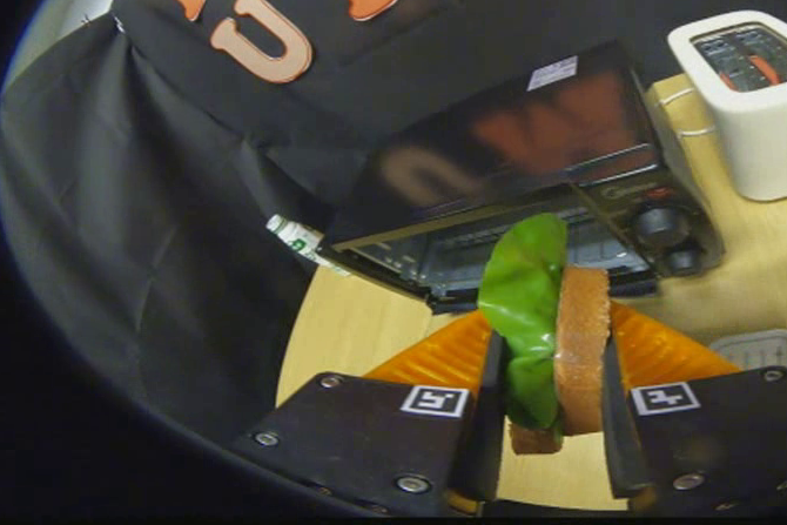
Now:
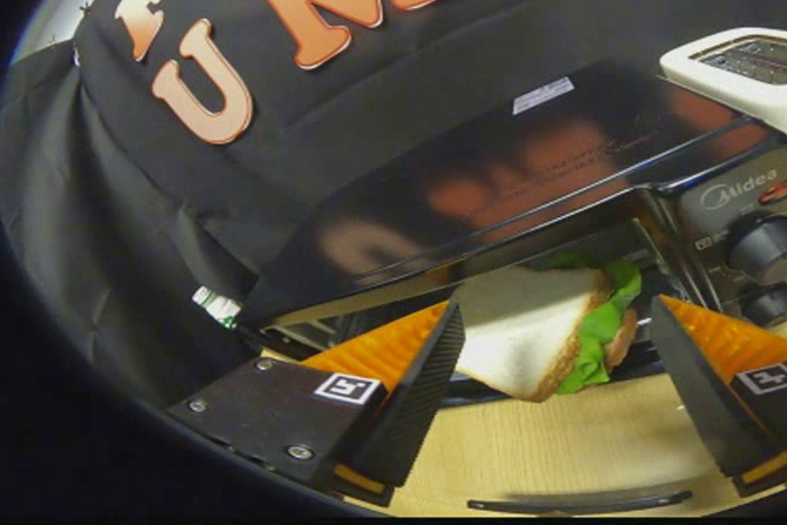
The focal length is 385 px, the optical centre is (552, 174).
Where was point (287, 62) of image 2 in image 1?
[341, 15]
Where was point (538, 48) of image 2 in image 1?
[574, 6]
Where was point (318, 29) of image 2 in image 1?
out of view
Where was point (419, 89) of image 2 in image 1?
[465, 37]
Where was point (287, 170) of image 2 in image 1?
[346, 106]
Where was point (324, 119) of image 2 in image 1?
[379, 63]
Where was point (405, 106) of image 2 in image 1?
[453, 51]
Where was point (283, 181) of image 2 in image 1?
[343, 115]
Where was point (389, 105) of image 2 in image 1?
[438, 50]
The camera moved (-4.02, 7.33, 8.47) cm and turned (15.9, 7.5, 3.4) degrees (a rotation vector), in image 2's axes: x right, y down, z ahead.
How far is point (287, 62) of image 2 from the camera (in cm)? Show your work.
In image 1: (341, 15)
Lens distortion: too large to triangulate
Depth ≈ 53.8 cm
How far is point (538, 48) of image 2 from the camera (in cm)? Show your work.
In image 1: (574, 6)
Lens distortion: too large to triangulate
Depth ≈ 59.9 cm
